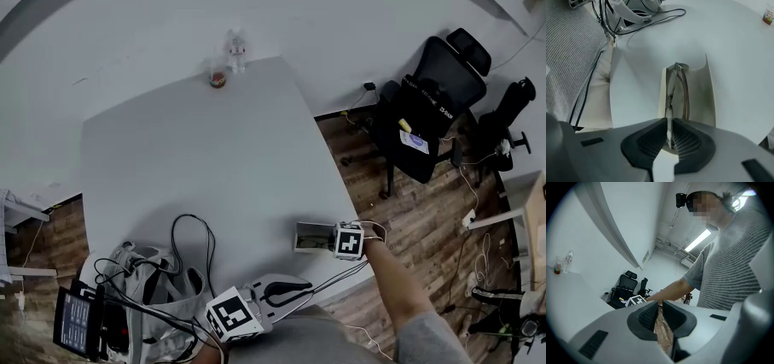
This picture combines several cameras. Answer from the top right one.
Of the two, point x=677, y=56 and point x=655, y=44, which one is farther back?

point x=655, y=44

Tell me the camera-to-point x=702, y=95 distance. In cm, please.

12.9 centimeters

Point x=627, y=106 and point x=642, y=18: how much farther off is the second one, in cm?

7.0 centimeters

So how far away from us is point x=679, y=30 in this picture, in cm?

20.3 centimeters

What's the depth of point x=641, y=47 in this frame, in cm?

24.0 centimeters

